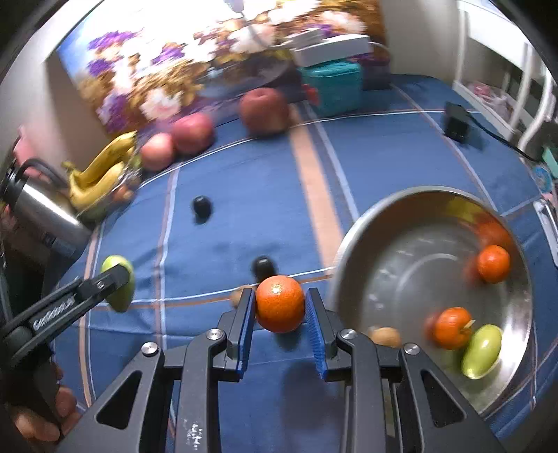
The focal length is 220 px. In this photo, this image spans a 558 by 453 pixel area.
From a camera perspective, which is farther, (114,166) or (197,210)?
(114,166)

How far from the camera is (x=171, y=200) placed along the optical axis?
0.291m

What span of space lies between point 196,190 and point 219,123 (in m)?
0.161

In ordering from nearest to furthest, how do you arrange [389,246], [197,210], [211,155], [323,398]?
[323,398] → [389,246] → [197,210] → [211,155]

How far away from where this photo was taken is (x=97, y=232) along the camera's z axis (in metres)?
0.327

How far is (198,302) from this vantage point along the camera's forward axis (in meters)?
0.210

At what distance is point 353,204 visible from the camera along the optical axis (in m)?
0.215

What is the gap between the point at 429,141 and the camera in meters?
0.227

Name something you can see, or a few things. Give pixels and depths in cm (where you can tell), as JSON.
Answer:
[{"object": "steel bowl", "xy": [352, 254], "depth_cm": 16.5}, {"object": "green fruit", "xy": [481, 350]}, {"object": "orange tangerine", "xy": [279, 302], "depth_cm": 11.7}, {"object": "small brown fruit", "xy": [385, 336], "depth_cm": 13.9}, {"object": "black adapter", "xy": [457, 122]}]

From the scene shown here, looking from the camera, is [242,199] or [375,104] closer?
[242,199]

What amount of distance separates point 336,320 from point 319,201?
6.20 inches

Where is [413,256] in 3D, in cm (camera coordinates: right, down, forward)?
(13.1, 1.7, 17.6)

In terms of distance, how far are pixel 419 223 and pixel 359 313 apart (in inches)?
4.25

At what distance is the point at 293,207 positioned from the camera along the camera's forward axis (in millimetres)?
231

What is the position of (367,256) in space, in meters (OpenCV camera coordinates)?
(0.079, 0.015, 0.176)

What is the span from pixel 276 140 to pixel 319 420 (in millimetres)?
338

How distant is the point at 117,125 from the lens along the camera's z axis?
0.296 metres

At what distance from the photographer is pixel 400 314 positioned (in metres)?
0.159
